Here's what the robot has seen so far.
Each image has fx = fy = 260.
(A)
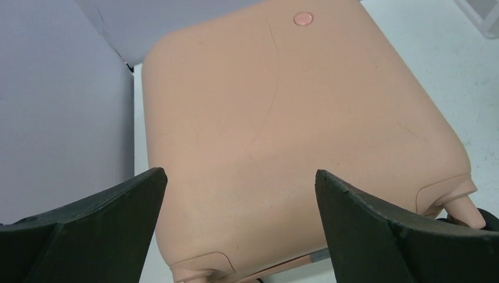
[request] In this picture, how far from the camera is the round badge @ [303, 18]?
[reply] 35.9 centimeters.
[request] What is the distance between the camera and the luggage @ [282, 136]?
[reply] 29.0 centimeters.
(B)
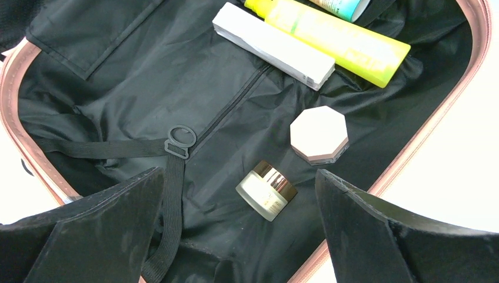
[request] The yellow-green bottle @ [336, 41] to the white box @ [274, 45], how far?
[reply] 7.1 centimeters.
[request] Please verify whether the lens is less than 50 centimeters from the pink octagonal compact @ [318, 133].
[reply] Yes.
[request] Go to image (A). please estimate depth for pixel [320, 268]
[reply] 43.0 centimeters.
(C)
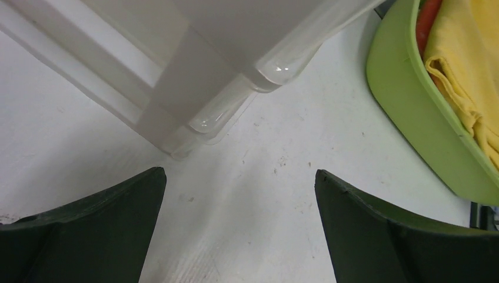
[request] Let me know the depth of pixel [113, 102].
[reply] 17.5 centimeters.
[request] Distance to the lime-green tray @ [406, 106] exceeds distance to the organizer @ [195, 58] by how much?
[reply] 23.1 centimeters.
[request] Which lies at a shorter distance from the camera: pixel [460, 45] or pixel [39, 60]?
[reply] Pixel [39, 60].
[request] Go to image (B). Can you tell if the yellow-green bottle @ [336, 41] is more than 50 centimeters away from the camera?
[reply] No.
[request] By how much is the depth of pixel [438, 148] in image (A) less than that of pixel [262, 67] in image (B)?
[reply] 8.5 centimeters.
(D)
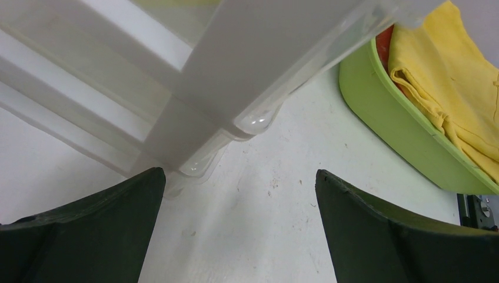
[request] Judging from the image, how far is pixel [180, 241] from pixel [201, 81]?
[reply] 14.9 centimeters.
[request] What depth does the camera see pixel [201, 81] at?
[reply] 8.8 centimeters.
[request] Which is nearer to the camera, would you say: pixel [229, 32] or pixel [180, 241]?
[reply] Pixel [229, 32].
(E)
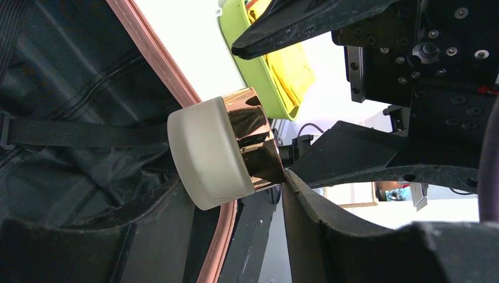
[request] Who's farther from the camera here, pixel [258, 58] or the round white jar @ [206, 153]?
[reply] Pixel [258, 58].
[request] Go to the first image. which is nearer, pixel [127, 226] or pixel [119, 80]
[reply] Pixel [127, 226].
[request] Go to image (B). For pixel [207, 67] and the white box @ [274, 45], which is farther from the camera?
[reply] Pixel [207, 67].
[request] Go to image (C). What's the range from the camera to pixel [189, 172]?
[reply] 20.0 centimeters.
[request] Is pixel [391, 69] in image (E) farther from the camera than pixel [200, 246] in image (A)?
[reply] No.
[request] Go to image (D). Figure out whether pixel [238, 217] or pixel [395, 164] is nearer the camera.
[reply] Pixel [238, 217].
